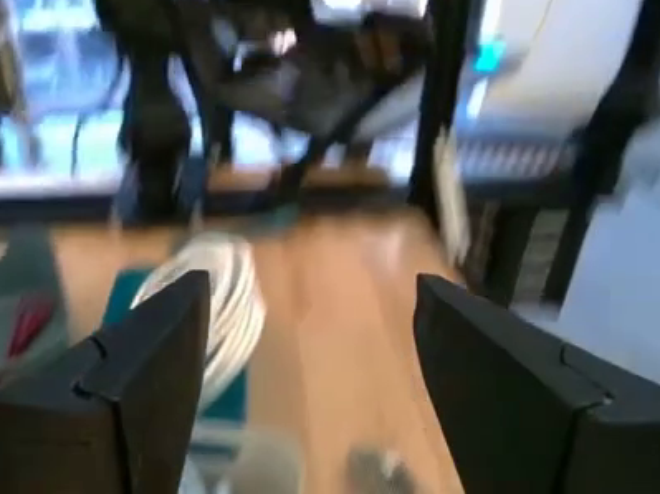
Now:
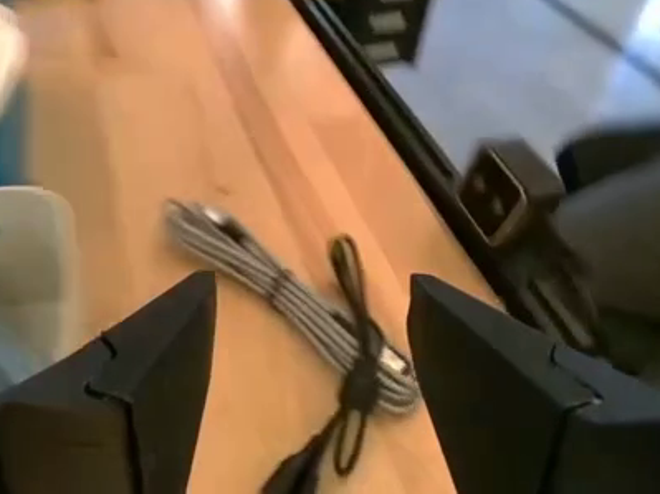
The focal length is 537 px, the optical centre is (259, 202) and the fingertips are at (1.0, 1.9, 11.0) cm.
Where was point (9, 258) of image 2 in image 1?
[249, 484]
